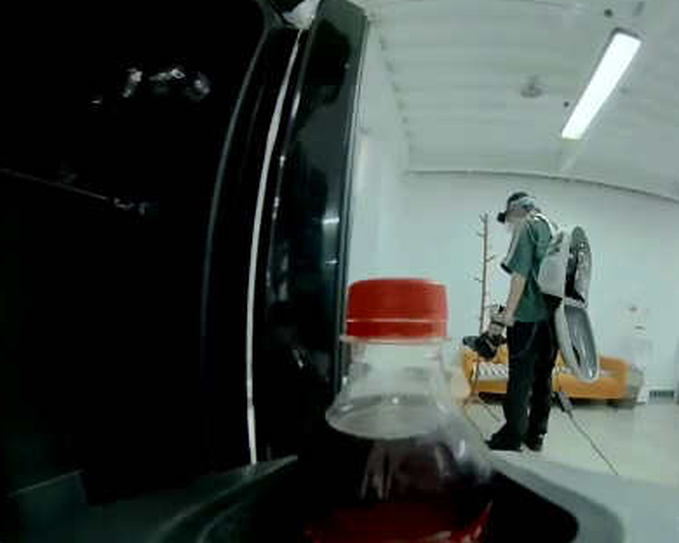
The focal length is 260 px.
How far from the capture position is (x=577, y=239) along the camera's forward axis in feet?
3.89

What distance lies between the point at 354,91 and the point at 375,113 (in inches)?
97.84

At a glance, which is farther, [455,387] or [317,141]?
[455,387]

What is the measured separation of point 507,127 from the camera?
2347mm

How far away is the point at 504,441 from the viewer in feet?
3.62

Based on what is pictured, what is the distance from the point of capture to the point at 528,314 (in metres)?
1.18

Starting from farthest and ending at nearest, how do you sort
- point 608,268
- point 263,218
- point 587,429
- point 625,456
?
1. point 608,268
2. point 587,429
3. point 625,456
4. point 263,218

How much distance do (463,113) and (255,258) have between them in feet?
9.85

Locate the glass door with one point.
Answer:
(293, 221)

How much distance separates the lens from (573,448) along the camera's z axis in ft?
3.28

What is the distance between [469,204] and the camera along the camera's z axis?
9.606ft

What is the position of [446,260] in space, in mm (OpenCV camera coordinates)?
(1226, -165, 2911)

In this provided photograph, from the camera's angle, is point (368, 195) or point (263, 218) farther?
point (368, 195)

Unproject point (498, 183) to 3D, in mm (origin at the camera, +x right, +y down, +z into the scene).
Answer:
(1855, -1152, 2837)

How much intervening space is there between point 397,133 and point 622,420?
140.80 inches

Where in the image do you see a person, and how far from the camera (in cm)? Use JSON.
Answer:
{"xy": [537, 326], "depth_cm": 116.0}

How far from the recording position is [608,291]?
2.09 metres

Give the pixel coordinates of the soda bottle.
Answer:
(397, 536)

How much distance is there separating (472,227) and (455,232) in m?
0.22

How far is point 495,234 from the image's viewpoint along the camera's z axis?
275.0 cm
